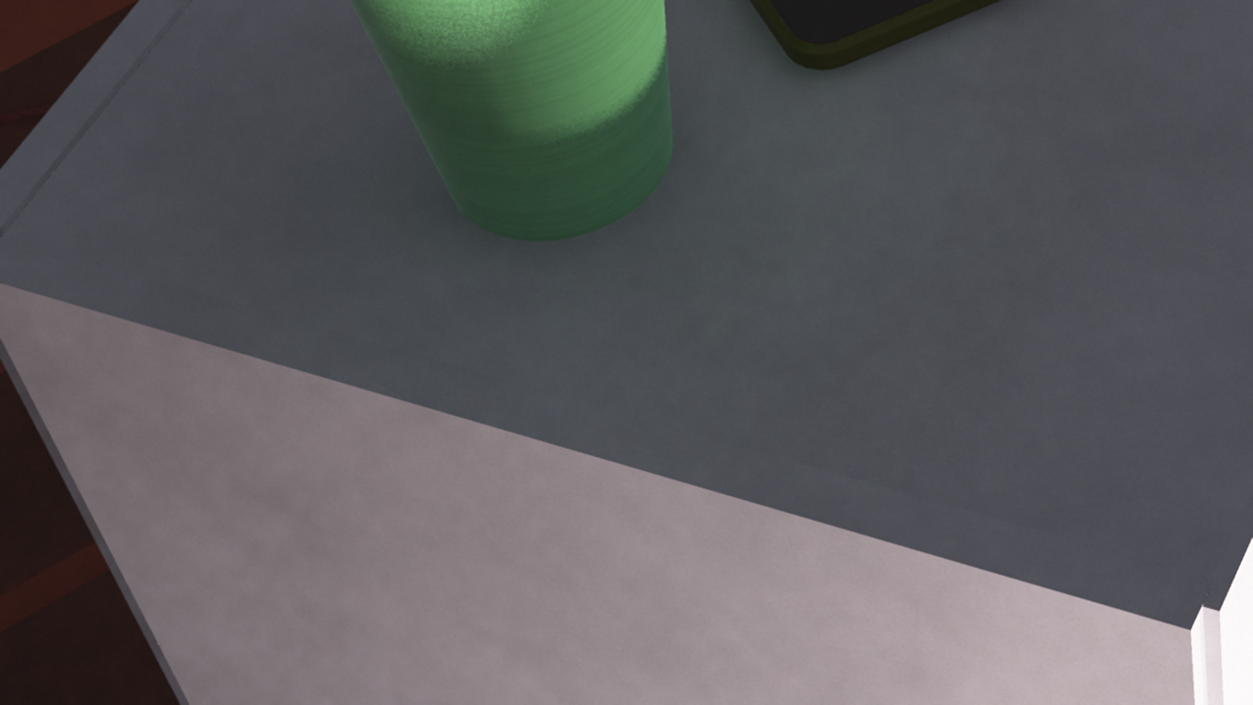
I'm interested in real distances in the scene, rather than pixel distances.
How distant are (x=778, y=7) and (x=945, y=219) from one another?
0.250ft

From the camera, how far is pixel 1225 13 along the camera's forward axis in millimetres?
665

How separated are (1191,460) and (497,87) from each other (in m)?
0.16

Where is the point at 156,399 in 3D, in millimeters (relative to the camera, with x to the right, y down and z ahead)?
(-112, 11, 685)

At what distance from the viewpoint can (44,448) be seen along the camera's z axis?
7.563 feet

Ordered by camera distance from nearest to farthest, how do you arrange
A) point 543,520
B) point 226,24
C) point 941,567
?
1. point 941,567
2. point 543,520
3. point 226,24

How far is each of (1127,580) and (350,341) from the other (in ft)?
0.61

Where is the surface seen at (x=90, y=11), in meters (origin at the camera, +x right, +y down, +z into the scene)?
(-0.580, -0.369, 3.110)

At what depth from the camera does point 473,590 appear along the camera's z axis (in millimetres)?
683

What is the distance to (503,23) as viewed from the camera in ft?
1.95

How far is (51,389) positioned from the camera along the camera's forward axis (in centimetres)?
70.8

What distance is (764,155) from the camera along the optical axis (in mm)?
662

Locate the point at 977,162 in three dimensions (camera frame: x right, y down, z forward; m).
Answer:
(0.079, -0.043, 0.648)

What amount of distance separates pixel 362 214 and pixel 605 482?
10.0 centimetres

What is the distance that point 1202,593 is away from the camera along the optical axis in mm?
560

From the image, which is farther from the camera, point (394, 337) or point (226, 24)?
point (226, 24)

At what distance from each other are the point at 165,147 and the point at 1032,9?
0.21 meters

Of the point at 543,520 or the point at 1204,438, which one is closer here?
the point at 1204,438

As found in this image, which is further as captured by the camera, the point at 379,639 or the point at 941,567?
the point at 379,639

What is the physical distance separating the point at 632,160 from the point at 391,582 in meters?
0.13

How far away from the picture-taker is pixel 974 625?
0.59 m

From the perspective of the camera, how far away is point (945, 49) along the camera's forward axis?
67.4 cm

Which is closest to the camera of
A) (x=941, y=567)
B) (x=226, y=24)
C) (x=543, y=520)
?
(x=941, y=567)
